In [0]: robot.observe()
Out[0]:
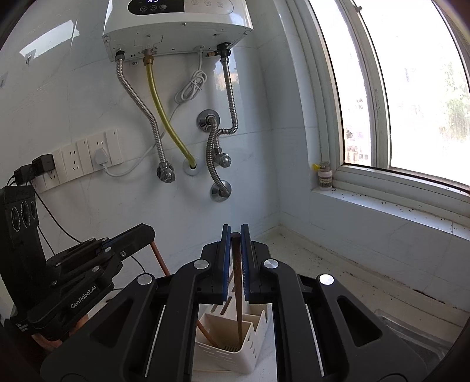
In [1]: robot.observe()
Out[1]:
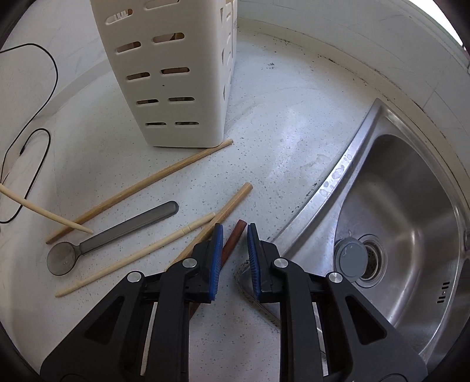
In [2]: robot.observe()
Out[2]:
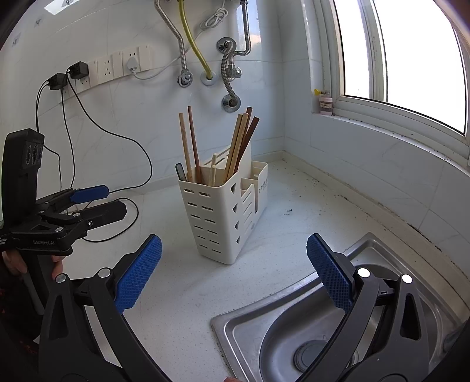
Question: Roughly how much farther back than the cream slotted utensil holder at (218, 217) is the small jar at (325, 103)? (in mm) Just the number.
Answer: 217

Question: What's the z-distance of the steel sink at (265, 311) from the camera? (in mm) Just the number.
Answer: 229

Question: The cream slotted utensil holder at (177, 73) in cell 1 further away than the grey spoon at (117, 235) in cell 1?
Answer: no

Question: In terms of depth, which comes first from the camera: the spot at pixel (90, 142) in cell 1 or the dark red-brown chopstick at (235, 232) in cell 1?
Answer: dark red-brown chopstick at (235, 232) in cell 1

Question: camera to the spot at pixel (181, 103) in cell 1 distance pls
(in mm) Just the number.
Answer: 115

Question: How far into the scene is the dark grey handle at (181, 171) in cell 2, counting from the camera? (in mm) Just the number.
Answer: 265

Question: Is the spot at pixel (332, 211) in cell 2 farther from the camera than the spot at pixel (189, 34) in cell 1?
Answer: yes

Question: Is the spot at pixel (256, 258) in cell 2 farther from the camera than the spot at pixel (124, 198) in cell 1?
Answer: yes

